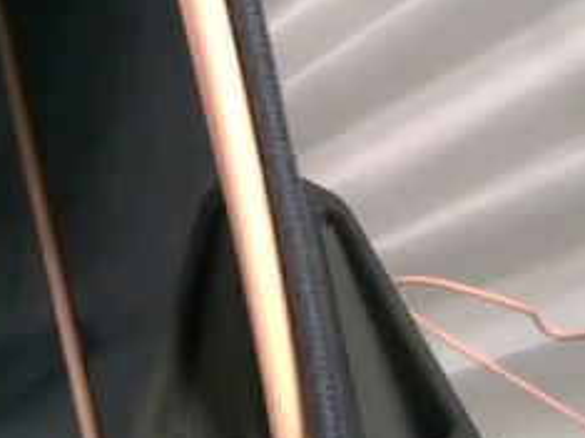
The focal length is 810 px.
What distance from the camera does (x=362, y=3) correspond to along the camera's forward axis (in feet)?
5.279

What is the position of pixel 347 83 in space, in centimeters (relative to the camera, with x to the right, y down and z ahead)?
(10.1, -26.4, 159.7)

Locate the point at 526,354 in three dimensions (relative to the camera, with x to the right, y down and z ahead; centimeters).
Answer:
(35.0, 20.6, 127.2)

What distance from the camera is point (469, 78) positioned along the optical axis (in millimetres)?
1431

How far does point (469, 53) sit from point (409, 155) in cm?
20.2

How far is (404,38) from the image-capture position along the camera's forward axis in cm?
151.6

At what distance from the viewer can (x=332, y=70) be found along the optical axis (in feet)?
5.287

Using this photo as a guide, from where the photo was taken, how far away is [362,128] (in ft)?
5.199

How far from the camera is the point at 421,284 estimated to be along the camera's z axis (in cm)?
139.8

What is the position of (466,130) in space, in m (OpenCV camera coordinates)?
(0.290, -0.150, 1.416)

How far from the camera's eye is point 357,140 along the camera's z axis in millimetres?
1587

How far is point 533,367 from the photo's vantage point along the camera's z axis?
1259 millimetres

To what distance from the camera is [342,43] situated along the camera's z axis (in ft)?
5.288
